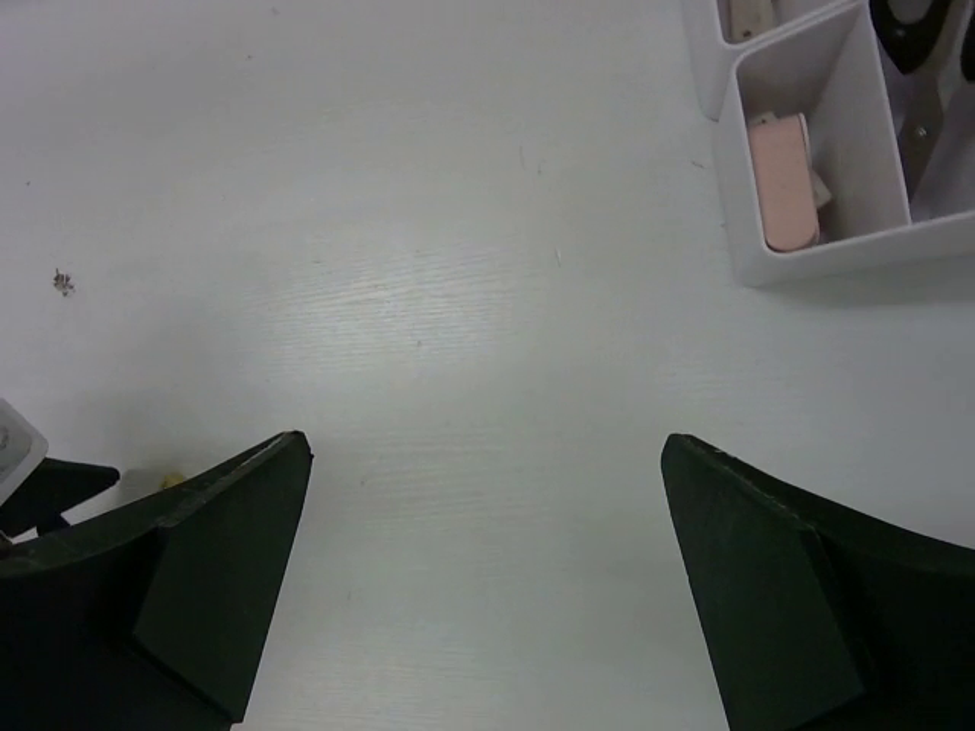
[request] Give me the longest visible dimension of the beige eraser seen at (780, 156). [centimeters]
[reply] 5.8 centimeters end to end.
